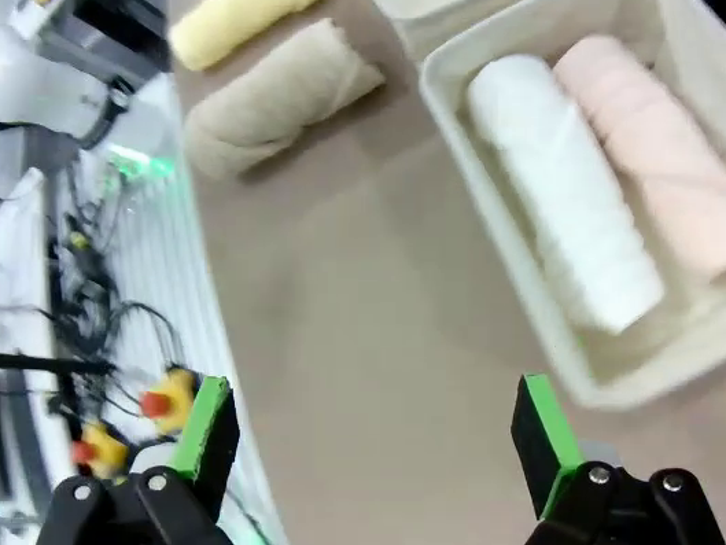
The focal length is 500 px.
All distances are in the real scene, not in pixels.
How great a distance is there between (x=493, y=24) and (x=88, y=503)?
1.219 ft

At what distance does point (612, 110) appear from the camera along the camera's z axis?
328 millimetres

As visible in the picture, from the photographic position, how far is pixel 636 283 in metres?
0.306

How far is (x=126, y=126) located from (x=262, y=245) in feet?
1.537

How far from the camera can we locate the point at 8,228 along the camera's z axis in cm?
110.1

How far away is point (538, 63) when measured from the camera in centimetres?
35.7

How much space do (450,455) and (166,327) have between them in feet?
1.817

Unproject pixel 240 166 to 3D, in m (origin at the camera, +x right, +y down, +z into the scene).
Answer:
(-0.133, -0.114, 0.524)

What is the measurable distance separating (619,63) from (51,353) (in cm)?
108.8

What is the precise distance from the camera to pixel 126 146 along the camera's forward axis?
81.5 cm

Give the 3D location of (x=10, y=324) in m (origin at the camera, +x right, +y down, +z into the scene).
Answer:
(-0.871, 0.129, 1.016)

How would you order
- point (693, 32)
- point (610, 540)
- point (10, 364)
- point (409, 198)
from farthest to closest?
point (10, 364), point (409, 198), point (693, 32), point (610, 540)

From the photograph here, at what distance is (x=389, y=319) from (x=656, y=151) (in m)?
0.271

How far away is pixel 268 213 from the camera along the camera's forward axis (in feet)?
1.785

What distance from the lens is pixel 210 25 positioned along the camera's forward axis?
56.2 cm

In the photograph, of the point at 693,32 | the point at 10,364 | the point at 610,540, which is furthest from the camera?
the point at 10,364

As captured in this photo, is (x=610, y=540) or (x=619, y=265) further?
(x=619, y=265)

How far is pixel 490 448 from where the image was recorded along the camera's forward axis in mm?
393

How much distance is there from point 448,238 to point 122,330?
2.164 ft

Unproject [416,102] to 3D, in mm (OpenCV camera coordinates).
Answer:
(54, -173, 487)

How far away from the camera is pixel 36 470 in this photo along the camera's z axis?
2.781ft

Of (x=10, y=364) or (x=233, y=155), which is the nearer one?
(x=233, y=155)

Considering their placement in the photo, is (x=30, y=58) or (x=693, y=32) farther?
(x=30, y=58)
